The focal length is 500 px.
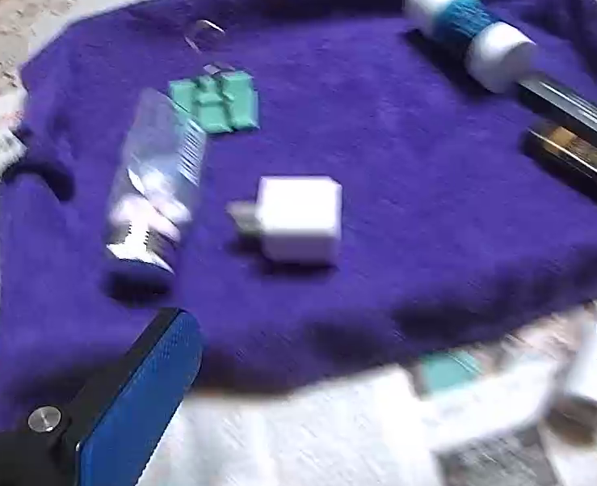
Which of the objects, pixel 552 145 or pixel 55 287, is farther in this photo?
pixel 552 145

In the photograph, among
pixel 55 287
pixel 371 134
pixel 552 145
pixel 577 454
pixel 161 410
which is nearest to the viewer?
pixel 161 410

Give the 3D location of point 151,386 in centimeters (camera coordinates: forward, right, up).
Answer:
(9.7, -3.1, -3.0)

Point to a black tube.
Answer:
(582, 107)

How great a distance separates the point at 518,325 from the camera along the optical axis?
182 millimetres

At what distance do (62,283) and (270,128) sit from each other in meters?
0.12

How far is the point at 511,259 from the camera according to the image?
0.16m

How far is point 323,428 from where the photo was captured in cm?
17.5

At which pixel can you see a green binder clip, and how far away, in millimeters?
(216, 103), 241 millimeters

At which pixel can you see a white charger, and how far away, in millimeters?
(300, 220), 185 millimeters

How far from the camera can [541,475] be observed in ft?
0.50

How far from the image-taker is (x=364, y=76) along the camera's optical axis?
259 millimetres

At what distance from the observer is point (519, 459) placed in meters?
0.16

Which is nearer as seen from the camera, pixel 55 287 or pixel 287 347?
pixel 287 347

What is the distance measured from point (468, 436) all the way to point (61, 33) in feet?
0.97

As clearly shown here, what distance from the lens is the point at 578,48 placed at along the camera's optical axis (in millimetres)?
257

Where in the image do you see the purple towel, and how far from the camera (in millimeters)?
(417, 256), 201 millimeters

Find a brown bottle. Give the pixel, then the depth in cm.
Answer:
(594, 167), 19.9 cm

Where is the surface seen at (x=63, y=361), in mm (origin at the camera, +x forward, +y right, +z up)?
(161, -85, -44)

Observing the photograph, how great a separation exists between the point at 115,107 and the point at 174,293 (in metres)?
0.12

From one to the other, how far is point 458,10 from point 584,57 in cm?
9.3

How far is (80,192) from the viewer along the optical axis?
9.26 inches
